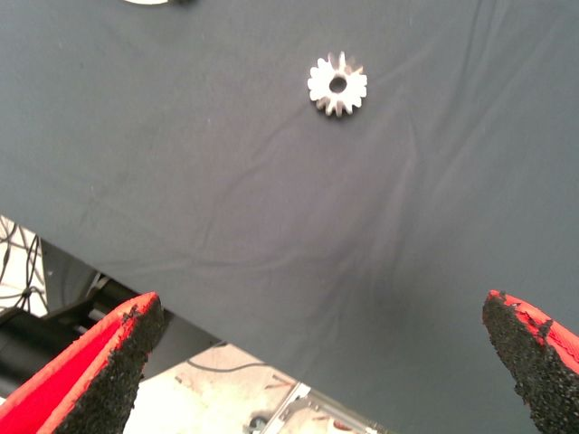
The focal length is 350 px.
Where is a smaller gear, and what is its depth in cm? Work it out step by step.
Position in the image: (336, 83)
Edge pixels: (314, 67), (361, 104)
Span in pixels = √((361 − 314)² + (104 − 67)²) = 60 px
Real span ≈ 5.3 cm
Depth = focal length × real span ÷ span in pixels = 350 × 5.3 ÷ 60 = 30.9 cm
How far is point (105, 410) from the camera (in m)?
0.07
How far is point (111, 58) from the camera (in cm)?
32.6
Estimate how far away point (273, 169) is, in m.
0.35
